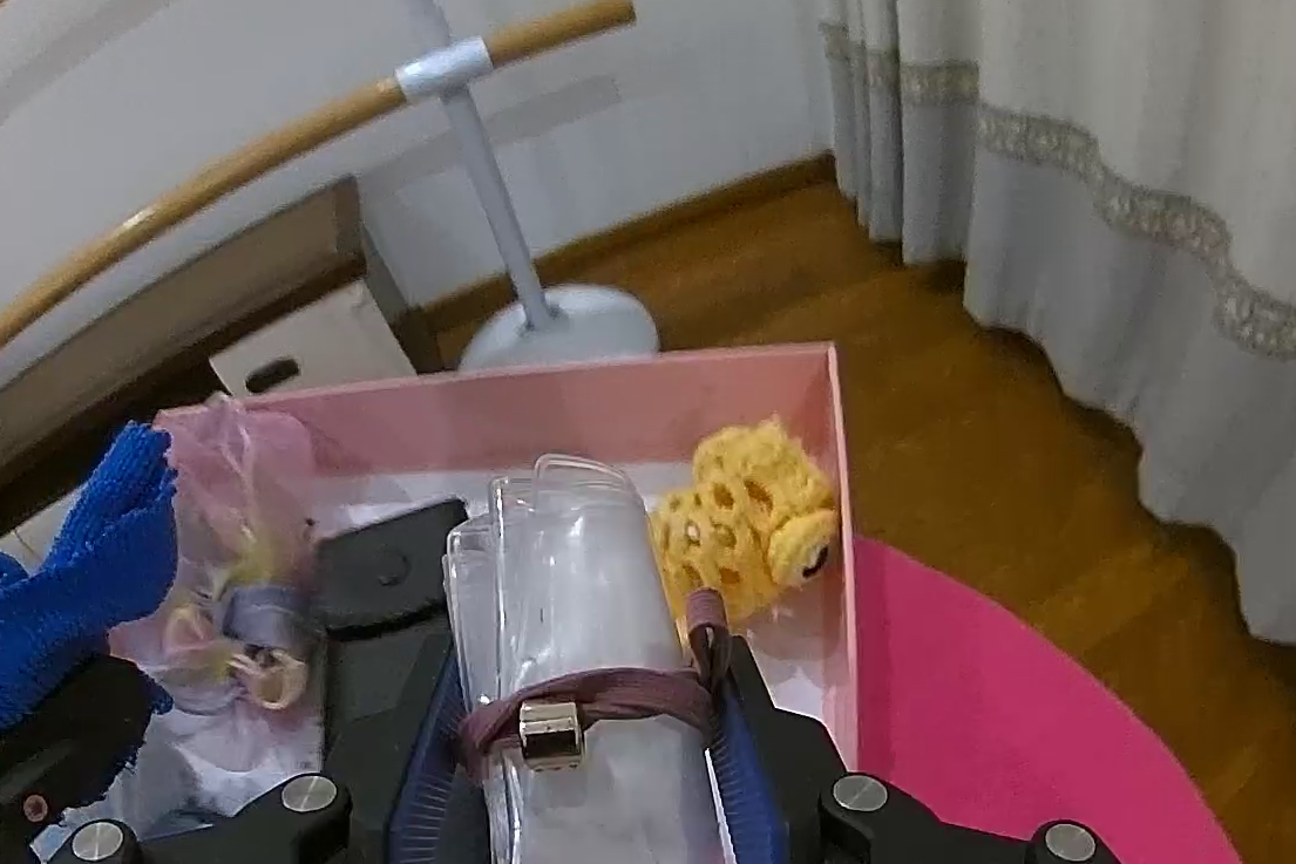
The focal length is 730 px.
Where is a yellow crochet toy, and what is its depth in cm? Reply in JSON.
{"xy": [746, 524], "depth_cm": 18.3}
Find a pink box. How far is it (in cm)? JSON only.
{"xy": [540, 394], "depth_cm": 23.8}
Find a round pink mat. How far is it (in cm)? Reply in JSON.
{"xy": [1057, 775], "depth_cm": 15.4}
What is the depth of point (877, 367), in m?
1.169
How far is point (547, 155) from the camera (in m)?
1.345
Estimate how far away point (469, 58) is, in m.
0.829
